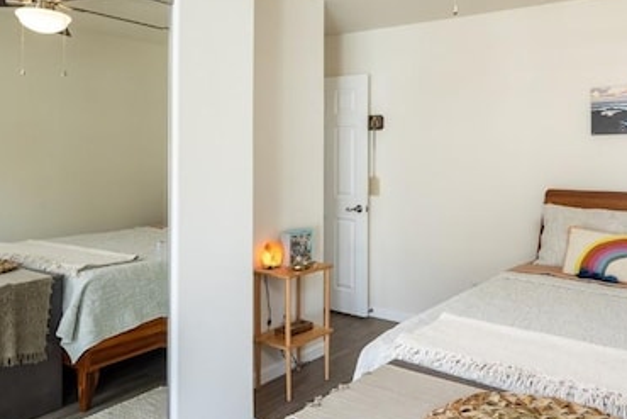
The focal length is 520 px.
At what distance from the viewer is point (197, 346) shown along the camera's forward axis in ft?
7.56

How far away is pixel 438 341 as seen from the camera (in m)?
1.73

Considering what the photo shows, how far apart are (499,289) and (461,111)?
73.4 inches

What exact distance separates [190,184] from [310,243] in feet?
4.12

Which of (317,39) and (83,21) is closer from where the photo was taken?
(83,21)

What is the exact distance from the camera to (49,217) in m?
1.97

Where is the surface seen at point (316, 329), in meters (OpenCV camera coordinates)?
(0.03, 0.75, 3.22)

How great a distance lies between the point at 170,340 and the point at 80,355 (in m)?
0.32

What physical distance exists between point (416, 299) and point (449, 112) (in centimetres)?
153

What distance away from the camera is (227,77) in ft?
7.91

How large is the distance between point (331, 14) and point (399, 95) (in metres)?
0.83

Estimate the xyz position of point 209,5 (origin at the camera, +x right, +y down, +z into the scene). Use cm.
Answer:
(-43, -86, 234)

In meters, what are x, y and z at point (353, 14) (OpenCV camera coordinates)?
(0.31, -1.43, 3.91)

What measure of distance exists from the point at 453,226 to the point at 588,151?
113 centimetres

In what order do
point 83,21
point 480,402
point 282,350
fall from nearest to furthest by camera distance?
point 480,402, point 83,21, point 282,350

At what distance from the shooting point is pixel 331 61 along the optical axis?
15.3 feet

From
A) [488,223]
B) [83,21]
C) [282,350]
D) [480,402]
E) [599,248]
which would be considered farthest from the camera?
[488,223]

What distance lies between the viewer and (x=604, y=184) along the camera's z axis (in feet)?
10.7

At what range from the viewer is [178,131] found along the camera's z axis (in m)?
2.21

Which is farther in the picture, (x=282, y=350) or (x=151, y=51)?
(x=282, y=350)

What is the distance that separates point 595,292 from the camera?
232cm

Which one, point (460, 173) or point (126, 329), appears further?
point (460, 173)

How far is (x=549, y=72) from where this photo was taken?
346cm
